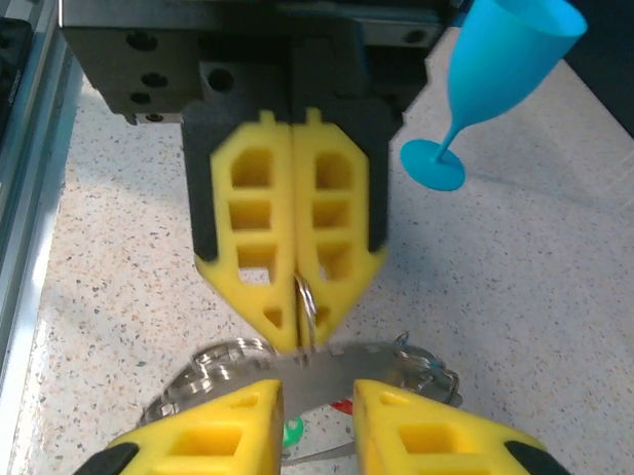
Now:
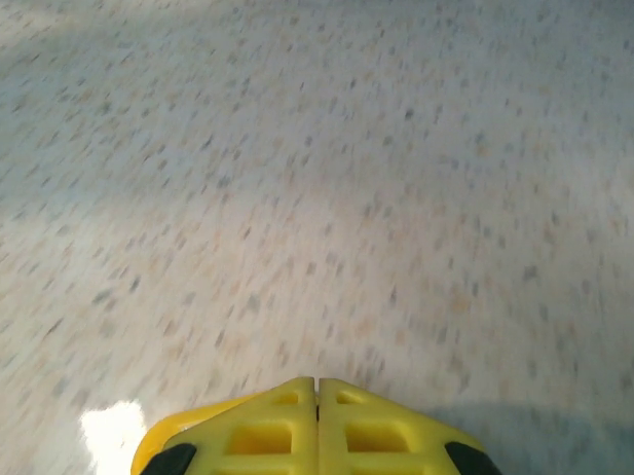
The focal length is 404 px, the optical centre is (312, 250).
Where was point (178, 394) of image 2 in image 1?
[171, 277]
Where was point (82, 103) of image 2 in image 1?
[168, 148]
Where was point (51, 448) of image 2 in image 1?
[120, 276]
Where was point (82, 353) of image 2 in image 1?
[140, 250]
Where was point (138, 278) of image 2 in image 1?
[169, 232]
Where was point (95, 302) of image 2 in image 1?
[150, 234]
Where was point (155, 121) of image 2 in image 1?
hidden
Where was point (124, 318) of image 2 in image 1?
[160, 244]
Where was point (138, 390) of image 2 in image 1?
[157, 270]
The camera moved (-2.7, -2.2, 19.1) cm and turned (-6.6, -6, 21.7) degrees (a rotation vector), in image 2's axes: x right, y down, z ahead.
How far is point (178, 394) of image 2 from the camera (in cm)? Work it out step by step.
Match in image 1: (171, 277)
Lens distortion: small
With the camera's turn undone = (171, 277) rotated by (6.6, 6, -21.7) degrees = (227, 272)
Disparity in y = 272 - 394 = -122 px
Pixels from centre = 272 - 250 = 22 px
Depth = (focal length * move down - pixels from centre * move ahead) / disparity = (404 * (-2.2) - 22 * 19.1) / (-122) = (-888.8 - 420.2) / (-122) = -1309 / (-122) = 10.7 cm
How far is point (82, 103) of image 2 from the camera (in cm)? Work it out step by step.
Match in image 1: (168, 148)
Lens distortion: small
With the camera's turn undone = (168, 148) rotated by (6.6, 6, -21.7) degrees = (174, 156)
Disparity in x = 174 - 82 = 92 px
Pixels from centre = 174 - 312 = -138 px
Depth = (focal length * move right - pixels from centre * move ahead) / disparity = (404 * (-2.7) - (-138) * 19.1) / 92 = (-1090.8 - (-2635.8)) / 92 = 1545 / 92 = 16.8 cm
